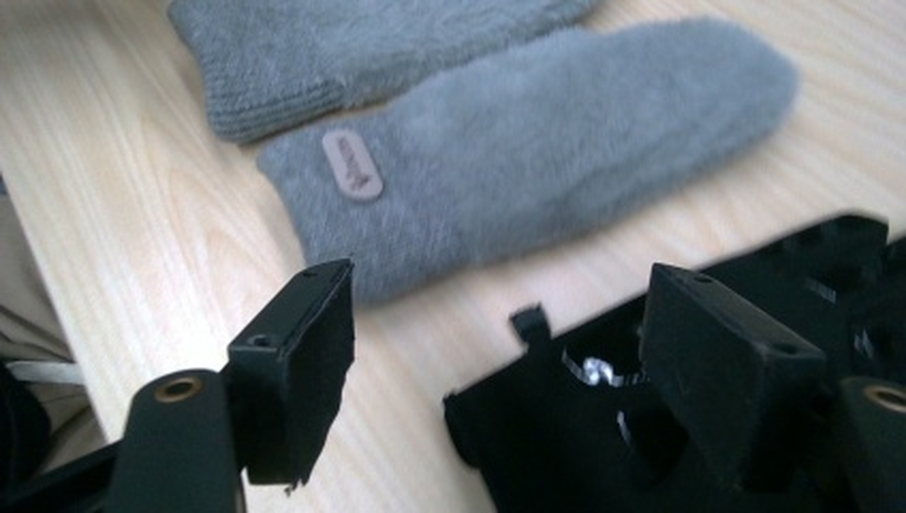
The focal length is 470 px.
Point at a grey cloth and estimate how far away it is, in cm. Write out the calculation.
Position in the image: (545, 135)
Edge pixels: (297, 229), (783, 58)
Size in pixels = √((783 - 297)² + (229 - 58)²) = 515 px
Real size ≈ 21.3 cm
Depth = focal length × real size / size in pixels = 470 × 21.3 / 515 = 19.4 cm
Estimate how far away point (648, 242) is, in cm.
19.7
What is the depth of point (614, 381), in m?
0.165
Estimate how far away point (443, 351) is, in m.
0.182
